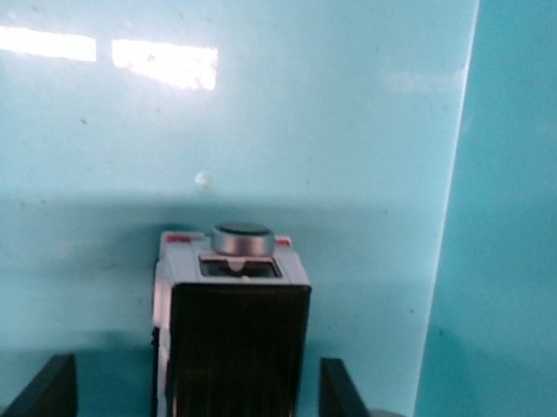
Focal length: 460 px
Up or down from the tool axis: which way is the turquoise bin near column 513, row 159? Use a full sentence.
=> For pointing at the turquoise bin near column 513, row 159, the required vertical shift in the end effector's frame is up.
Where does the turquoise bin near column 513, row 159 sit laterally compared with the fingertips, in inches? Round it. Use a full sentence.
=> The off-center distance of the turquoise bin near column 513, row 159 from the gripper centerline is 5 in right.
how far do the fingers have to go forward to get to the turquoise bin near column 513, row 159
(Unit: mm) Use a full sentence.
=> The approach depth from the fingertips to the turquoise bin near column 513, row 159 is about 16 mm.
